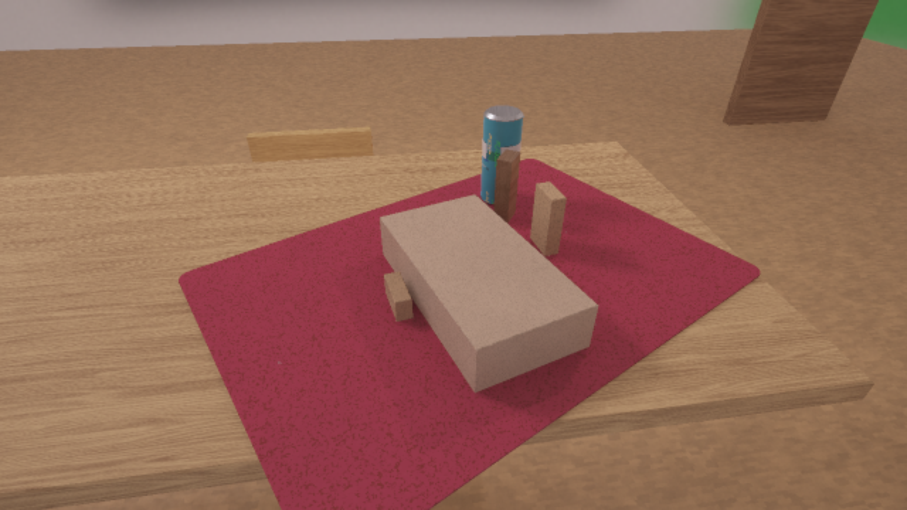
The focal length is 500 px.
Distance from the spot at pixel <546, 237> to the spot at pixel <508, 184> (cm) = 9
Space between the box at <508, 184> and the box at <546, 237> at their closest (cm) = 4
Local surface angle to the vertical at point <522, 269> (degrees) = 90
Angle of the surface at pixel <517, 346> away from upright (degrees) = 0
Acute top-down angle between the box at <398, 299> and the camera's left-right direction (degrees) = 71
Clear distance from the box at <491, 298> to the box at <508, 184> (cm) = 4
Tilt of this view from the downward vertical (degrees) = 55
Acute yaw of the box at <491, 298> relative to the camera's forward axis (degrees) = 27
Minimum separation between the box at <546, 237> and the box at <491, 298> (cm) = 5
